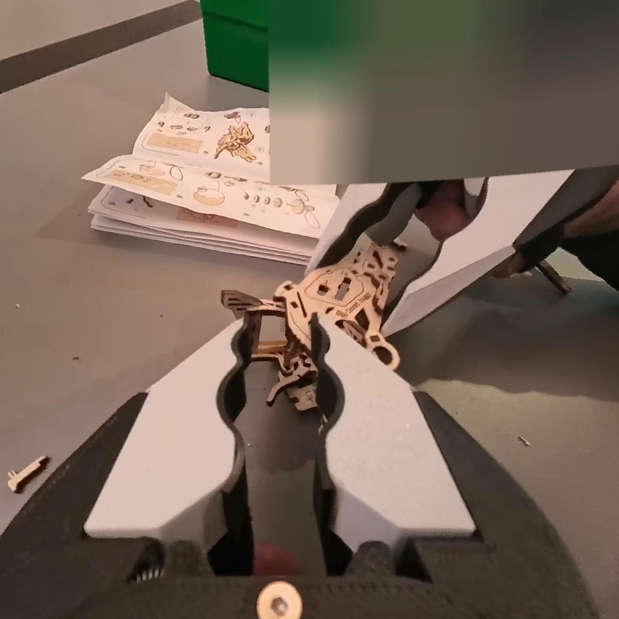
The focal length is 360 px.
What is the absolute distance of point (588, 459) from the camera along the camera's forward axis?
20.4 cm

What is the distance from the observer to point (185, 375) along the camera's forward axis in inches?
3.75

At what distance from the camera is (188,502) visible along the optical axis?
61mm

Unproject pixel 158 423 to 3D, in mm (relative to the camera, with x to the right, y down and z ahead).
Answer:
(-35, 27, 78)

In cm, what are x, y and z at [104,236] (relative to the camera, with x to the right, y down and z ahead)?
(-13.4, -4.5, 23.4)

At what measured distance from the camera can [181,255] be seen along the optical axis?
0.238 m

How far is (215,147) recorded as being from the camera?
1.022ft

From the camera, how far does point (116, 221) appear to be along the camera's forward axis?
24.0 cm

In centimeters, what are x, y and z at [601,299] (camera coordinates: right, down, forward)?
(22.4, -0.3, 30.2)

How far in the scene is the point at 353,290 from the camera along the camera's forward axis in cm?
17.3

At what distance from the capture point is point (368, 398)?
0.091m

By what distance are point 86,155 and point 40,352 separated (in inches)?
7.06

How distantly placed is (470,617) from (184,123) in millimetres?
374

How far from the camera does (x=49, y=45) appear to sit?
1.256ft
